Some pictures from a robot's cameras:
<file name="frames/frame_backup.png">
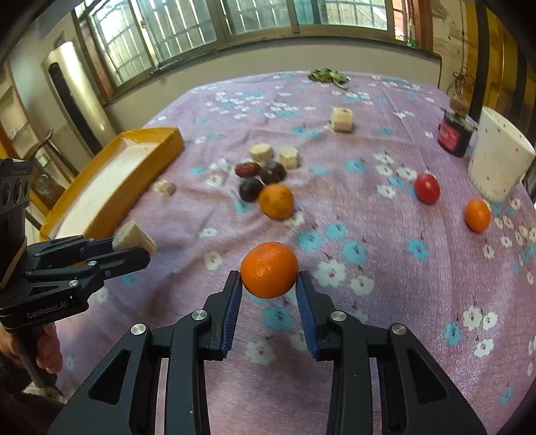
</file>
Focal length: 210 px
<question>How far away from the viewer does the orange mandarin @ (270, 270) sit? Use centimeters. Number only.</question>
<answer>10.6</answer>
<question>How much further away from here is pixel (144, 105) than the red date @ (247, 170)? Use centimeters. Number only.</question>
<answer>109.0</answer>
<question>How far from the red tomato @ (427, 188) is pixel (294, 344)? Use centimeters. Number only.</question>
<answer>18.8</answer>
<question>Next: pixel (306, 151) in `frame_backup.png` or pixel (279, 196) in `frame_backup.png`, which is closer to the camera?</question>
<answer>pixel (279, 196) in `frame_backup.png`</answer>
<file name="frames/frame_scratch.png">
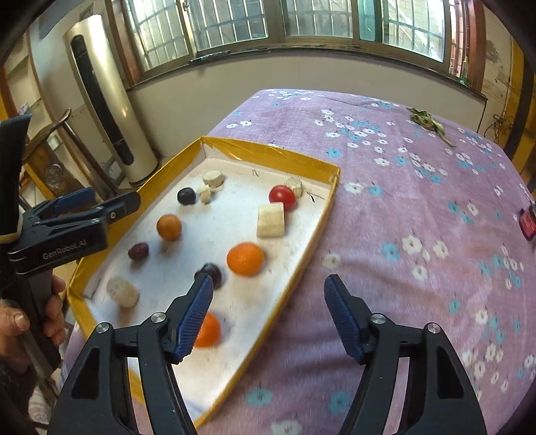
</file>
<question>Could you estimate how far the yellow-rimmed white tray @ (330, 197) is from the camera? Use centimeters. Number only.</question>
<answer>20.2</answer>
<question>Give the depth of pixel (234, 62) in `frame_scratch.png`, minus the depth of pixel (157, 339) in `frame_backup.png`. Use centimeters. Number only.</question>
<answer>92.1</answer>
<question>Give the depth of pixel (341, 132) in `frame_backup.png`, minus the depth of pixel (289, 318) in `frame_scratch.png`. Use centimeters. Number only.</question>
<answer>9.2</answer>
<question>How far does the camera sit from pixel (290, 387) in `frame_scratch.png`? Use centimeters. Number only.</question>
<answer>13.2</answer>
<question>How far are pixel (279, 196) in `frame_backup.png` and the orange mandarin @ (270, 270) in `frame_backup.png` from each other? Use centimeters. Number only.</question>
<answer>8.6</answer>
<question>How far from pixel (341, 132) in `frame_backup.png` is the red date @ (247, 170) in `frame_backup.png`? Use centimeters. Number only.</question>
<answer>15.3</answer>
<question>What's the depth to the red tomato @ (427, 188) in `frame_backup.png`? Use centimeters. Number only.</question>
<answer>15.7</answer>
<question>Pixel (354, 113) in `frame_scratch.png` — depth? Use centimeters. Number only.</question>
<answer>40.7</answer>
